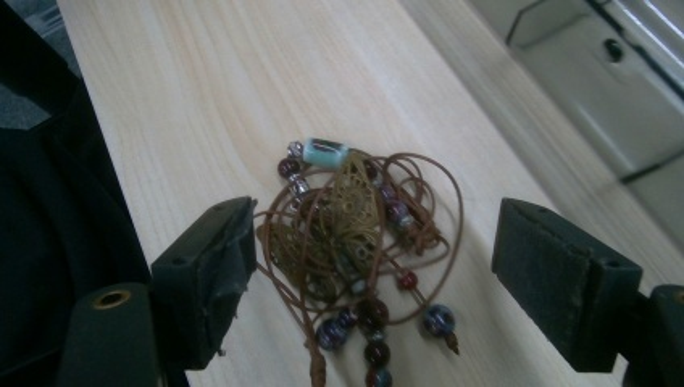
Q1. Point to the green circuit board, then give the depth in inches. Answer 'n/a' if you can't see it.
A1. n/a

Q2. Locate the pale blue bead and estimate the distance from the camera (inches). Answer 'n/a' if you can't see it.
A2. 325,153, 4.9 inches

